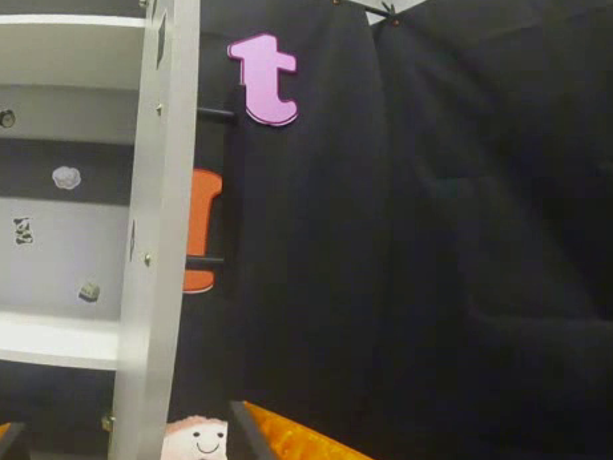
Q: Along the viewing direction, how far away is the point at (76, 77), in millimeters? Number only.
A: 620
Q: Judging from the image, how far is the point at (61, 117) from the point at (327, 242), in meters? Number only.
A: 0.742
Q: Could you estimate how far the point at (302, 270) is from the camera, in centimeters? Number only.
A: 110.7
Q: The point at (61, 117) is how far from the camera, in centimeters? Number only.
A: 68.1
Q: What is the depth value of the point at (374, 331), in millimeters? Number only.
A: 1209
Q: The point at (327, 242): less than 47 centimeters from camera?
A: no
